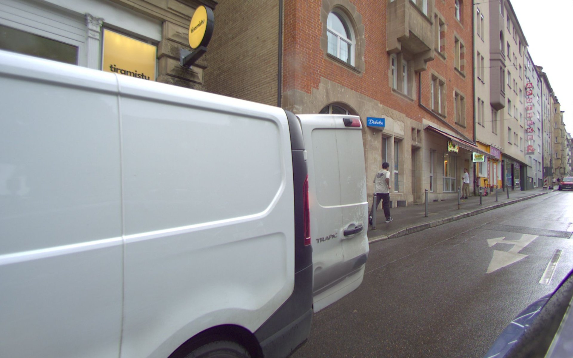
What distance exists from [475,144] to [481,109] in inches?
226

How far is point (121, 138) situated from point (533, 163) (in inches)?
2095

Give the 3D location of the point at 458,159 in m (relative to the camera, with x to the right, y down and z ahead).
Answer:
(11.47, -1.03, 19.30)

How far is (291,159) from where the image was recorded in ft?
5.62

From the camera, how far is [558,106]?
67.6 meters

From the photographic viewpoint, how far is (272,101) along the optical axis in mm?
1682

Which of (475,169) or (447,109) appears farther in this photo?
(475,169)

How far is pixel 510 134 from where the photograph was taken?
28015 millimetres

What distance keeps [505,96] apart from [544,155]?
33.3 m

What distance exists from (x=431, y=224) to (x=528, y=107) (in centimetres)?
4011

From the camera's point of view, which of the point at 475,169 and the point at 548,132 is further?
the point at 548,132

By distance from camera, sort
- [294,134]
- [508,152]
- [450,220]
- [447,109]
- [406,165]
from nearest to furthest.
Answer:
[294,134] < [450,220] < [406,165] < [447,109] < [508,152]

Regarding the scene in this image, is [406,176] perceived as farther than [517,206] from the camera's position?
No

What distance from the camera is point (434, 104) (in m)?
16.8

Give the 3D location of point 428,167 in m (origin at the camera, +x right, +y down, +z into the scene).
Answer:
(7.49, -0.38, 15.27)

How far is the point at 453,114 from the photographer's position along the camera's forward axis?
1813 cm

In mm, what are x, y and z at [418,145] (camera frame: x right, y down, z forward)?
(6742, -1434, 14685)

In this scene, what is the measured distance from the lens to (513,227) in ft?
28.6

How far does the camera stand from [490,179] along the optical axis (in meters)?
23.5

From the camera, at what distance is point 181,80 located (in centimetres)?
133

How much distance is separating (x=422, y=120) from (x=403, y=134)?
7.47ft

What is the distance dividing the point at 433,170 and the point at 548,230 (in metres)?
8.27

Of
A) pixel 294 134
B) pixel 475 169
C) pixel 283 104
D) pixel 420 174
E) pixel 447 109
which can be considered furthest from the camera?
pixel 475 169
